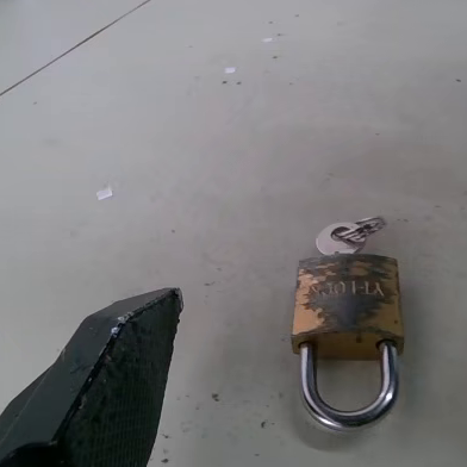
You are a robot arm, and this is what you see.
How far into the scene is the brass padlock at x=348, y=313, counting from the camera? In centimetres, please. Around 10.1 centimetres.
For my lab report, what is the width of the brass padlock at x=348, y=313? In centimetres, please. Around 2.4 centimetres.
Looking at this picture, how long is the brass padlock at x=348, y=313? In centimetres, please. Around 4.0 centimetres.
